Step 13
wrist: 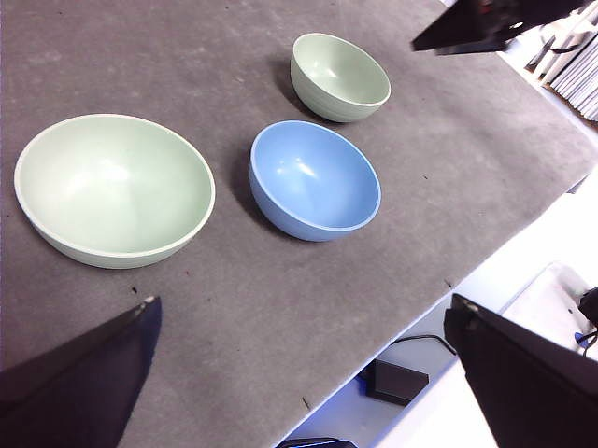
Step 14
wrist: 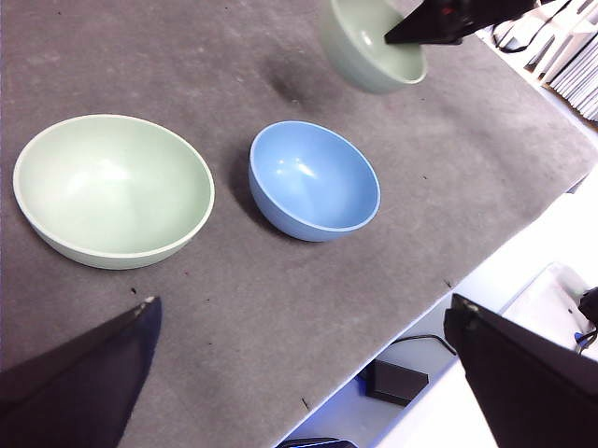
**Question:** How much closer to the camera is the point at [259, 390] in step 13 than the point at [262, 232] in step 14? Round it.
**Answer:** 9 centimetres

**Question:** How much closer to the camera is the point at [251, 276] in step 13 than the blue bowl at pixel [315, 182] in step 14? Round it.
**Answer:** 9 centimetres

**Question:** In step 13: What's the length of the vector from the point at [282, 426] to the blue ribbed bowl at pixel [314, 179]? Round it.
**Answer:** 26 centimetres

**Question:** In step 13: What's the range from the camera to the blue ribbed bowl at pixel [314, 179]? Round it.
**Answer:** 47 centimetres

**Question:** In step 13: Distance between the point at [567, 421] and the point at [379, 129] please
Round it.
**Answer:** 56 centimetres

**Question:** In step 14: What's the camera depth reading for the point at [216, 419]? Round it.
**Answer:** 30 centimetres

